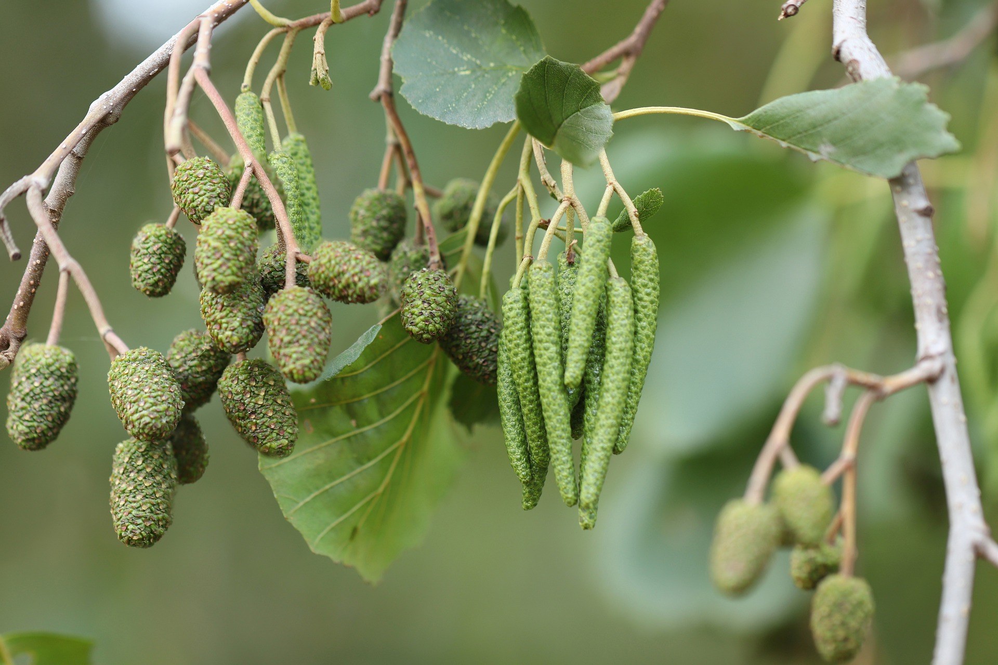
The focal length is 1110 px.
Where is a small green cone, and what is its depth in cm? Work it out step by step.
Position in the image: (143, 491)
Endpoints: (139, 546), (146, 441)
Size in pixels = sqrt((146 - 139)^2 + (546 - 441)^2) = 105 px
Actual size ≈ 1.7 cm
Depth = focal length * actual size / size in pixels = 1110 * 1.7 / 105 = 18.0 cm
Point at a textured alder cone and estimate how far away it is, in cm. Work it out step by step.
Position in the image: (40, 395)
Endpoints: (27, 450), (52, 346)
Size in pixels = sqrt((52 - 27)^2 + (450 - 346)^2) = 107 px
Actual size ≈ 1.7 cm
Depth = focal length * actual size / size in pixels = 1110 * 1.7 / 107 = 17.6 cm
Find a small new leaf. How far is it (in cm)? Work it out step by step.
Position in the image: (564, 110)
Endpoints: (531, 67), (599, 154)
Size in pixels = sqrt((599 - 531)^2 + (154 - 67)^2) = 110 px
Actual size ≈ 1.7 cm
Depth = focal length * actual size / size in pixels = 1110 * 1.7 / 110 = 17.2 cm
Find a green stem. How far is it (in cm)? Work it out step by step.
Position in the image: (484, 198)
Endpoints: (454, 284), (514, 121)
Size in pixels = sqrt((514 - 454)^2 + (284 - 121)^2) = 174 px
Actual size ≈ 3.4 cm
Depth = focal length * actual size / size in pixels = 1110 * 3.4 / 174 = 21.7 cm
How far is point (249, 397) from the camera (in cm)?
17.6
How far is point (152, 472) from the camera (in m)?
0.18
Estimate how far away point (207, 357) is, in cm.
18.8
